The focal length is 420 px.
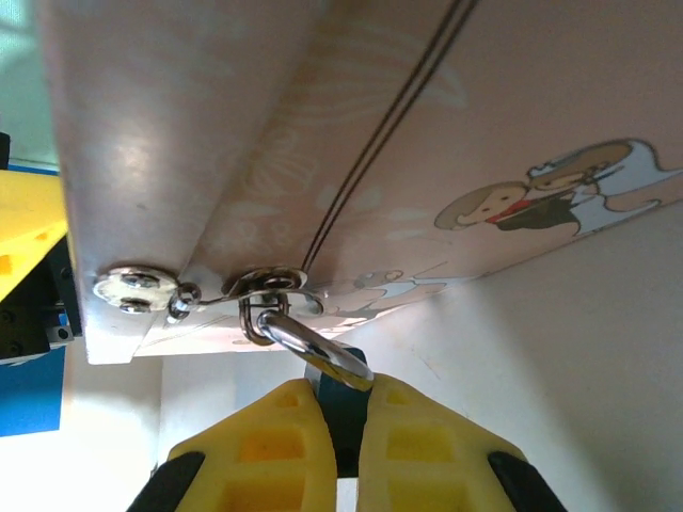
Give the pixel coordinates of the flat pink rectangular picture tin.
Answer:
(213,128)

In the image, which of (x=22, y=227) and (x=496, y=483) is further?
(x=22, y=227)

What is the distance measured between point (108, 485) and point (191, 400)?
1.065 ft

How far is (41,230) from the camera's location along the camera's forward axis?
0.435 ft

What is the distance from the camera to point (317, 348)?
79 millimetres

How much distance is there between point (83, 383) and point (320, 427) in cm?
65.9

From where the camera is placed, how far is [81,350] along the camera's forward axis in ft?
1.968

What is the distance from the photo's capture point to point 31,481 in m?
0.568

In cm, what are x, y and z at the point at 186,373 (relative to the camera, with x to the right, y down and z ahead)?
(-16.8, 12.9, 45.8)

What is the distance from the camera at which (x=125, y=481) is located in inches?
24.26

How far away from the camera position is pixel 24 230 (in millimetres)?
129

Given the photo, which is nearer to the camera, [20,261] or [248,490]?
[248,490]

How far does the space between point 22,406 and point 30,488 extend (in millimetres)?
111

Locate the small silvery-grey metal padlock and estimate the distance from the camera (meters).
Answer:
(323, 353), 0.079 meters

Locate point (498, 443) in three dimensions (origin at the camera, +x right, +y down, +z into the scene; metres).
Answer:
(0.026, 0.031, 0.068)

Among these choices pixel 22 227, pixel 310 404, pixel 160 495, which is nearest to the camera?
pixel 160 495

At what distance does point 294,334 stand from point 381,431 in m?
0.023

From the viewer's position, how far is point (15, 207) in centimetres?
13.0

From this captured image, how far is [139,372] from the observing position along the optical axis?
628mm
